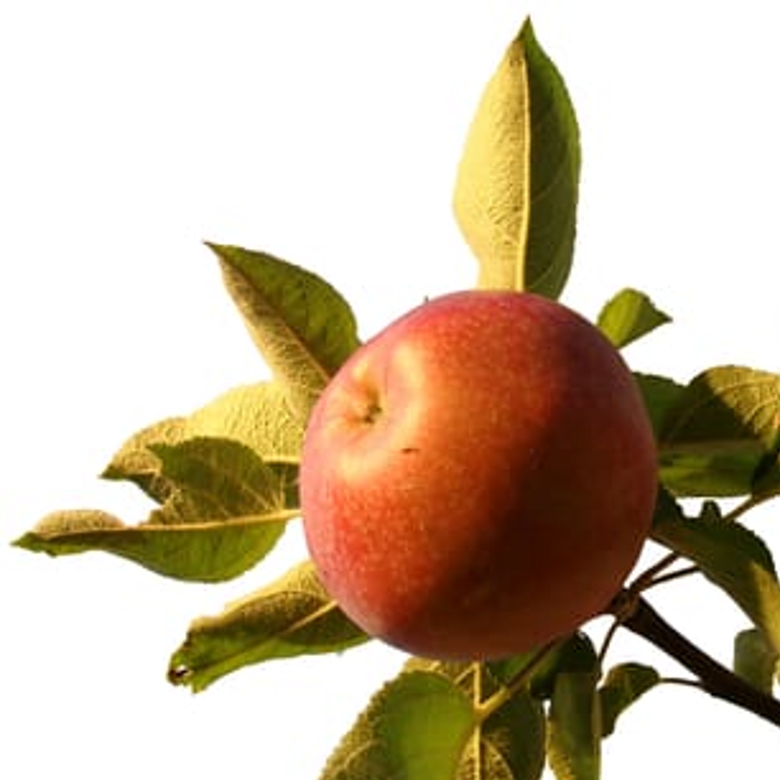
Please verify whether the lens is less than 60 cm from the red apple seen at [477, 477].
Yes.
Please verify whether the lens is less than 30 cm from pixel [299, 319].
No.
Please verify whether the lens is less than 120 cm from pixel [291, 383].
Yes.
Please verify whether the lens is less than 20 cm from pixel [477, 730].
No.
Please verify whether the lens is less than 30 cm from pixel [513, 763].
No.
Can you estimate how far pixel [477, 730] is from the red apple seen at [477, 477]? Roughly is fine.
8 cm.
